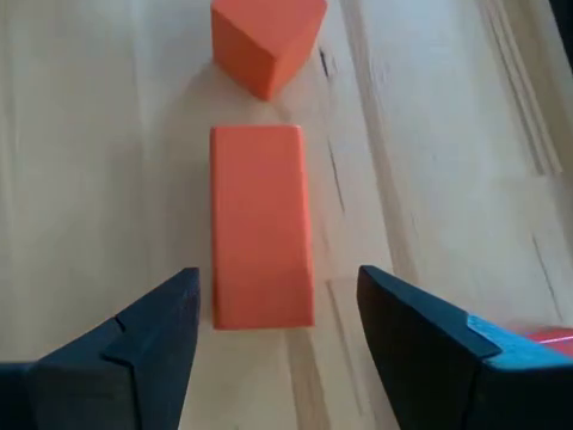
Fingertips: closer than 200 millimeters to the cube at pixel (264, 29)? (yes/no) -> yes
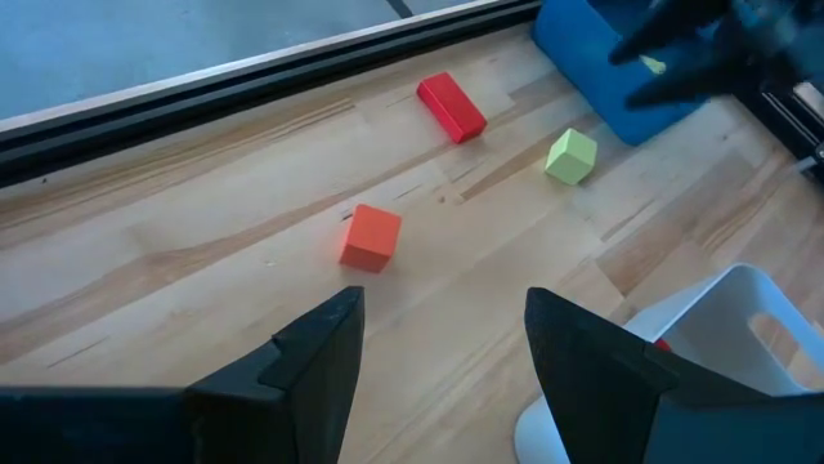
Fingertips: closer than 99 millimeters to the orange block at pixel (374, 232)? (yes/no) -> no
